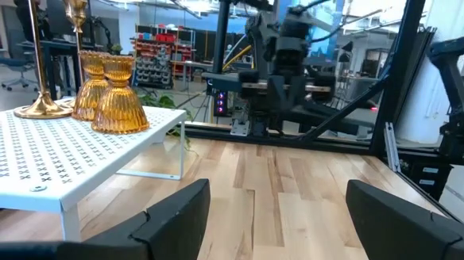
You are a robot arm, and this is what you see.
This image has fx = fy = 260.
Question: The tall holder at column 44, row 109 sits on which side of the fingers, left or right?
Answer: left

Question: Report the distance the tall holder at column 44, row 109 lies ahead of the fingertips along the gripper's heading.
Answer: 29.0 centimeters

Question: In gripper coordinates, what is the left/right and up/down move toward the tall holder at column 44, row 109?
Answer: left by 33.8 centimeters / down by 2.7 centimeters

